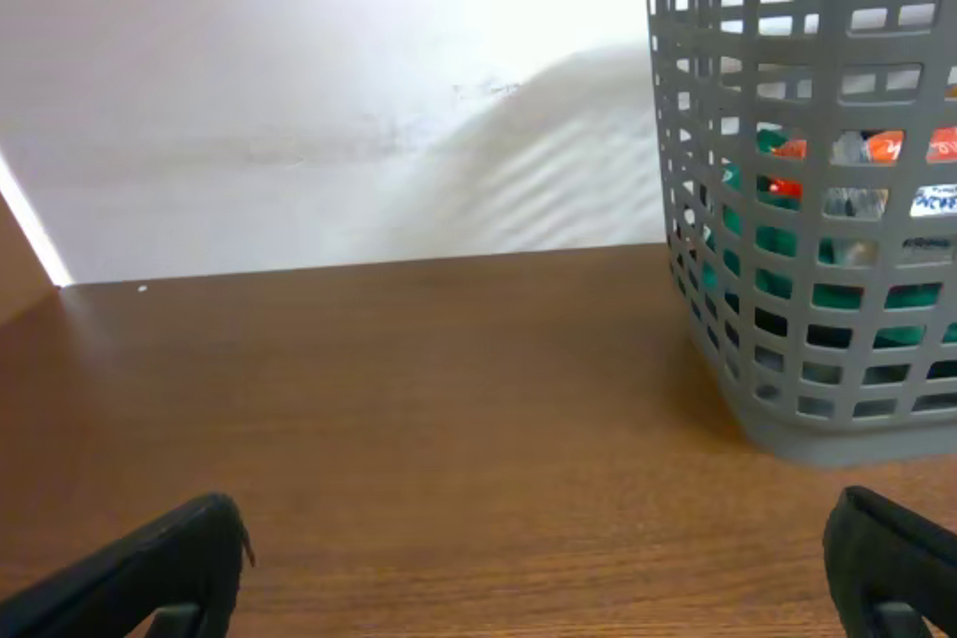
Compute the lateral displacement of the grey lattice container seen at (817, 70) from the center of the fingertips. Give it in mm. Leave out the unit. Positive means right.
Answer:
96
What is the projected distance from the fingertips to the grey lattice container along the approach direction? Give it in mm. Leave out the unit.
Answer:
153
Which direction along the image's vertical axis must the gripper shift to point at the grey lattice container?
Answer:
up
